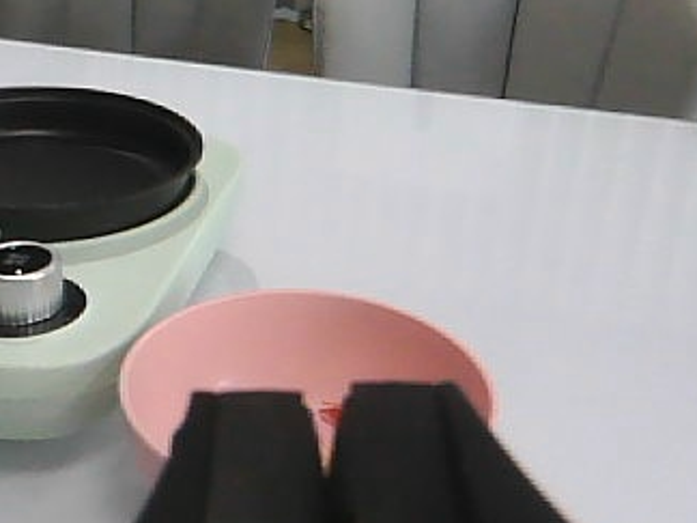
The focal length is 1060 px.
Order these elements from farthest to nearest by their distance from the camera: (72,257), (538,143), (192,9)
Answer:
(192,9), (538,143), (72,257)

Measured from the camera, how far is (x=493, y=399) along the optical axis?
1.220 feet

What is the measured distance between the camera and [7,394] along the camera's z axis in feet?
1.22

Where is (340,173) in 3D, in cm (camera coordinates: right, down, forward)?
(-0.5, -5.9, 70.9)

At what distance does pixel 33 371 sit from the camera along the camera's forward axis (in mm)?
368

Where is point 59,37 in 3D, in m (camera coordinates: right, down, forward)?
(-0.484, -0.373, 1.731)

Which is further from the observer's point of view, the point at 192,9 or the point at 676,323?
the point at 192,9

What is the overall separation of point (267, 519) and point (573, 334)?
468 mm

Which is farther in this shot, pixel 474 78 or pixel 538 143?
pixel 474 78

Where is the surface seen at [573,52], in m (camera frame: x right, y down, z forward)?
(0.272, -0.253, 1.283)

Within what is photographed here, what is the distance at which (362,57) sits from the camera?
1.27 m

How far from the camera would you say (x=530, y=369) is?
20.06 inches

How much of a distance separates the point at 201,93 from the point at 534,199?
0.958ft

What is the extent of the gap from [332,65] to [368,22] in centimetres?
7.1

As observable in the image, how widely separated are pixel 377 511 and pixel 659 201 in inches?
25.96

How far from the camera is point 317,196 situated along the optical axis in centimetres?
67.2

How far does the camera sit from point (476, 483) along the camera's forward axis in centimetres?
9.5

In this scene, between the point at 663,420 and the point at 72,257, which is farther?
the point at 663,420

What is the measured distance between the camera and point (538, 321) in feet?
1.81

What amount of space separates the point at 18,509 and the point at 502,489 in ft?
1.09

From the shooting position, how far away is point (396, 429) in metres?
0.11

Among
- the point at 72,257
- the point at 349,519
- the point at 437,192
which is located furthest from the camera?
the point at 437,192

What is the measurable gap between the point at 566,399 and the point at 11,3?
4.612 ft
